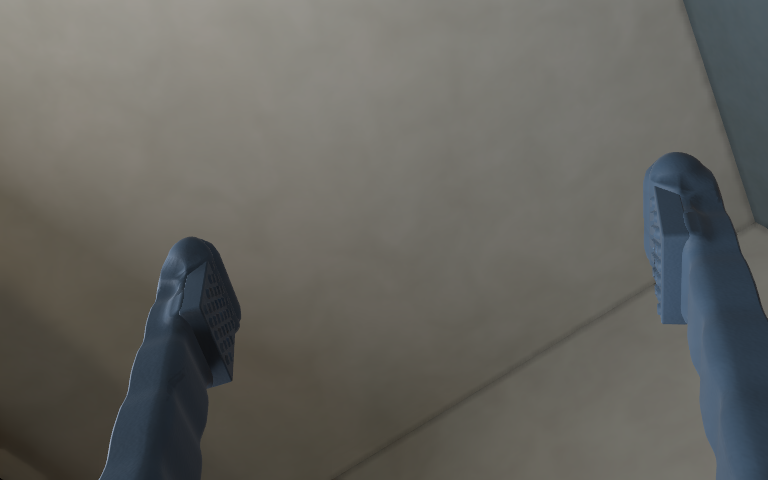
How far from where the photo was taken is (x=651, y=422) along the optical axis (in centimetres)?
281.6

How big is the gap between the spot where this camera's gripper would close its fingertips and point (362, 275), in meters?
2.919

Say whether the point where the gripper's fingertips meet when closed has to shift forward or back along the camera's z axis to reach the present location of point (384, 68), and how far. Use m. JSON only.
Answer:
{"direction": "forward", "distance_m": 2.453}

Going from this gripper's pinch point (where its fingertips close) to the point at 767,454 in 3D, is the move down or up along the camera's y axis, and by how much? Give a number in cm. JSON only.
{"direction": "down", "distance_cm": 2.8}

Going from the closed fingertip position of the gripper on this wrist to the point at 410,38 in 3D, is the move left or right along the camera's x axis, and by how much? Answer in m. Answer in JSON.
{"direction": "right", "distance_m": 0.107}

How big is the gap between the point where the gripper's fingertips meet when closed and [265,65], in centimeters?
253.9

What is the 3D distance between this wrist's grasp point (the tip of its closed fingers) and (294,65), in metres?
2.537

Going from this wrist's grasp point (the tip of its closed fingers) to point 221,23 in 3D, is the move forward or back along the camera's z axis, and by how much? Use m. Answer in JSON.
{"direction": "forward", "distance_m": 2.256}

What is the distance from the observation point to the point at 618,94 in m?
2.879

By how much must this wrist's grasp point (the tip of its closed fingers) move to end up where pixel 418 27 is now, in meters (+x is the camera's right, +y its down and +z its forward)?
(0.142, -0.952, 2.399)

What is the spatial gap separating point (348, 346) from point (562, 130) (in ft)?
5.391

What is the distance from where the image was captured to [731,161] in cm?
316.6

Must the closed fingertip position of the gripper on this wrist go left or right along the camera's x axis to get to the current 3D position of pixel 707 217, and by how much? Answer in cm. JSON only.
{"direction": "right", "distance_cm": 6.2}

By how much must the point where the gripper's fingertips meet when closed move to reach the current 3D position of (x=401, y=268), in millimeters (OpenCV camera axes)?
(82, 153, 2932)

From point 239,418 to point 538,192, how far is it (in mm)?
2134

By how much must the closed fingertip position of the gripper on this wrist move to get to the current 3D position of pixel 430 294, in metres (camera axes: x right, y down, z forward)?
(0.247, 0.304, 3.038)

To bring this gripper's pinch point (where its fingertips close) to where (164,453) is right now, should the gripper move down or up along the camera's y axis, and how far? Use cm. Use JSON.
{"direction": "down", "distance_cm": 4.0}

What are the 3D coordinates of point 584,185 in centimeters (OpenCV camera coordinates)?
(107.1, -29.1, 307.5)

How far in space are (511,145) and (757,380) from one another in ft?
9.564

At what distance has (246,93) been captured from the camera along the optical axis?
2575 millimetres
